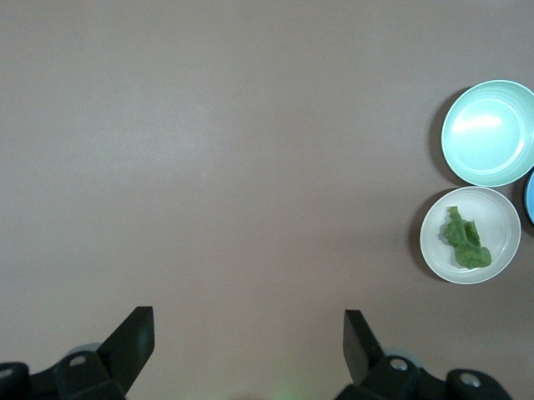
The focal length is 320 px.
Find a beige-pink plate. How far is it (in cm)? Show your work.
Position in the image: (503, 218)
Opposite edges: (470, 187), (470, 283)
Apparent span = 283 - 187 = 96 px
True span ≈ 19.7 cm
Depth = focal length × true span / apparent span = 320 × 19.7 / 96 = 65.7 cm
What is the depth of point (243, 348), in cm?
69.1
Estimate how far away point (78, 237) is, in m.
0.658
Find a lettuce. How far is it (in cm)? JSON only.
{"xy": [465, 237], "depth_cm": 61.4}
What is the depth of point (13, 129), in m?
0.628
